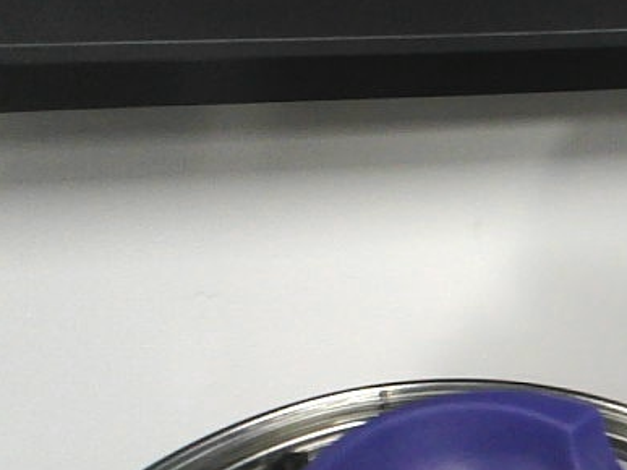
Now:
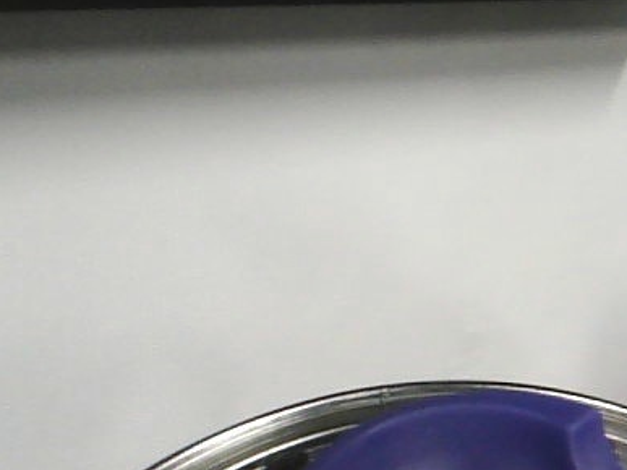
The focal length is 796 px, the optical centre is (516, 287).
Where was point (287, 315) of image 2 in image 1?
out of view
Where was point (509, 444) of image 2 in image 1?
moved
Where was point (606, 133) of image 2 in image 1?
out of view
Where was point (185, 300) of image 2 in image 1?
out of view
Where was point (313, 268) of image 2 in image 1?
out of view
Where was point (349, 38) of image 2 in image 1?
out of view
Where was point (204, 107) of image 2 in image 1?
out of view
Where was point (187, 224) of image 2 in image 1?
out of view
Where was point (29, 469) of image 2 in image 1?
hidden
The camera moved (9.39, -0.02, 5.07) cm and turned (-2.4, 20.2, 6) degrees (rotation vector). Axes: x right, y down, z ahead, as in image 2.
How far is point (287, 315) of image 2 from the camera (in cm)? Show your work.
Match in image 1: out of view, so can't triangulate
Depth by eye: about 41.5 cm
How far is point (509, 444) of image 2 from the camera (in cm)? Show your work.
Match in image 1: it moved, so can't triangulate
Depth by eye: about 11.0 cm
